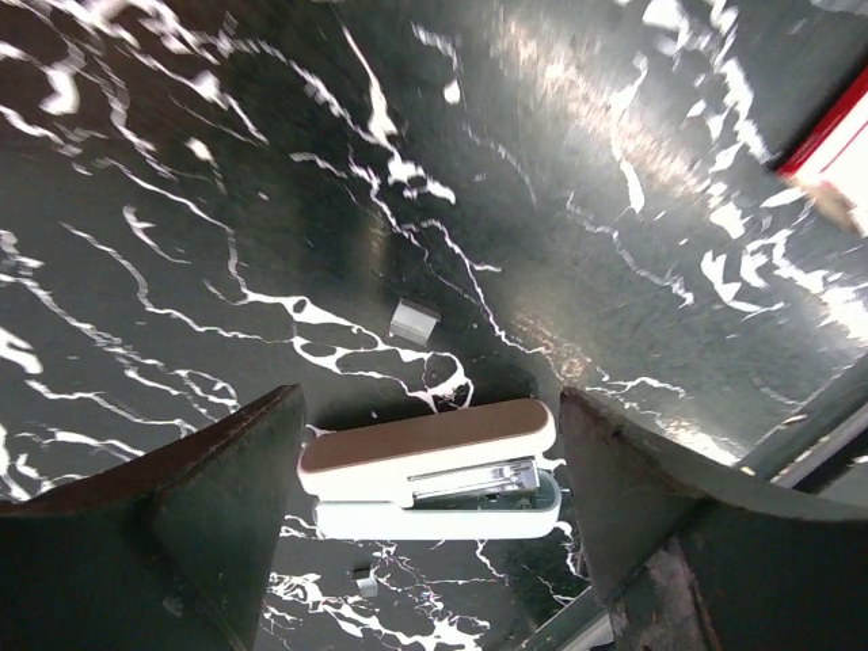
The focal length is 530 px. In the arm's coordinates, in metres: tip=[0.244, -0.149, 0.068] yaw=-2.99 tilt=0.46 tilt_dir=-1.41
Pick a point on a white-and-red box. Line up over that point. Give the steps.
White-and-red box: at (830, 163)
Going straight down, the gripper lands at: (431, 314)
Offset right in the image ≈ 0.134 m
Offset up in the image ≈ 0.061 m
Image right, in the arm's axes = (cos(yaw), sin(yaw)) = (cos(-2.99), sin(-2.99)) = (-0.989, -0.151)
Image up, in the arm's axes = (-sin(yaw), cos(yaw)) = (0.151, -0.989)
Move = offset right × image right + offset up × image up = 0.134 × (-0.989, -0.151) + 0.061 × (0.151, -0.989) = (-0.123, -0.081) m
New position = tip + move = (0.244, -0.149) + (-0.123, -0.081) = (0.121, -0.230) m
Length of the move = √((-0.123)² + (-0.081)²) = 0.147 m
Lined up already (within 0.02 m)? 0.147 ≥ 0.02, so no
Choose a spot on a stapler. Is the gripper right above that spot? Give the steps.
Stapler: at (453, 475)
Going straight down, the gripper lands at: (431, 314)
Offset right in the image ≈ 0.009 m
Offset up in the image ≈ -0.060 m
Image right, in the arm's axes = (cos(yaw), sin(yaw)) = (cos(-2.99), sin(-2.99)) = (-0.989, -0.151)
Image up, in the arm's axes = (-sin(yaw), cos(yaw)) = (0.151, -0.989)
Move = offset right × image right + offset up × image up = 0.009 × (-0.989, -0.151) + (-0.060) × (0.151, -0.989) = (-0.018, 0.058) m
New position = tip + move = (0.244, -0.149) + (-0.018, 0.058) = (0.226, -0.091) m
Length of the move = √((-0.018)² + 0.058²) = 0.061 m
Lined up (within 0.02 m)? 0.061 ≥ 0.02, so no
